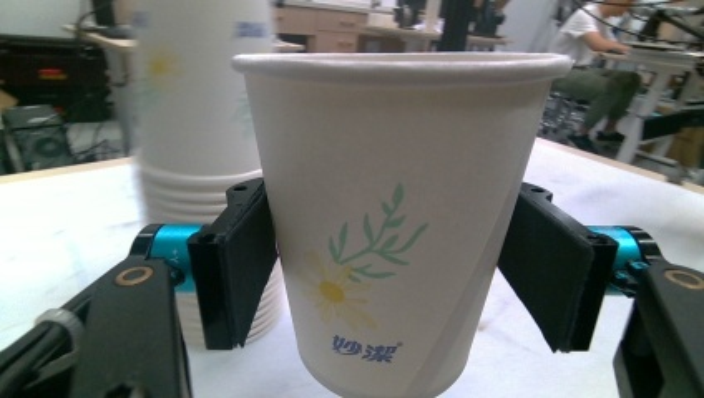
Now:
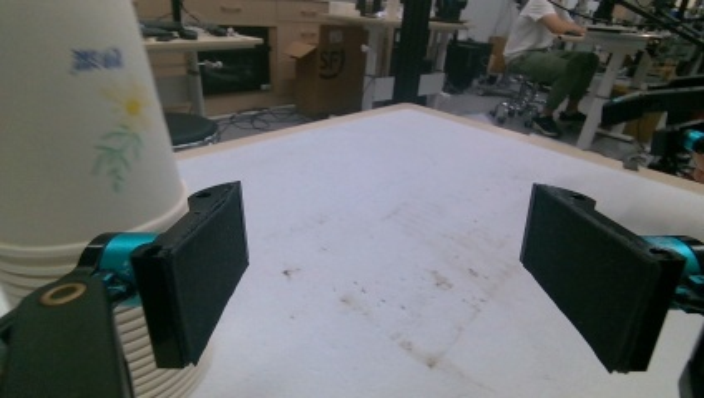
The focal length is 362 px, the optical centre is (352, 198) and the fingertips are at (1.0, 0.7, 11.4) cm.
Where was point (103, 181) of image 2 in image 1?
[238, 127]
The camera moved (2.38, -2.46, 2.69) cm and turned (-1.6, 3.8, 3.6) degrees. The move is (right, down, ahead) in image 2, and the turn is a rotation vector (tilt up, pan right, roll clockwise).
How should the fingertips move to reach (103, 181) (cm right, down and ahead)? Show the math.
Match in image 1: (238, 127)
Lens distortion: small
Corrected for the turn = (238, 127) rotated by (1.6, -3.8, -3.6) degrees = (206, 123)
Disparity in x = 206 − 103 = 103 px
Pixels from centre = 206 − 352 = -146 px
Depth = (focal length × move right − pixels from centre × move ahead) ÷ disparity = (362 × 2.38 − (-146) × 2.69) ÷ 103 = (861.56 − (-392.74)) ÷ 103 = 1254.3 ÷ 103 = 12.2 cm
Right of the camera = (x − centre x) × depth ÷ focal length = (103 − 352) × 12.2 ÷ 362 = -8.4 cm
Down from the camera = (y − centre y) × depth ÷ focal length = (181 − 198) × 12.2 ÷ 362 = -0.6 cm
From the fingertips = (right, down, depth) − fingertips = (-8.4, -0.6, 12.2) − (1.0, 0.7, 11.4) = (-9.4, -1.3, 0.8) cm
Would the fingertips close on that exact spot? no
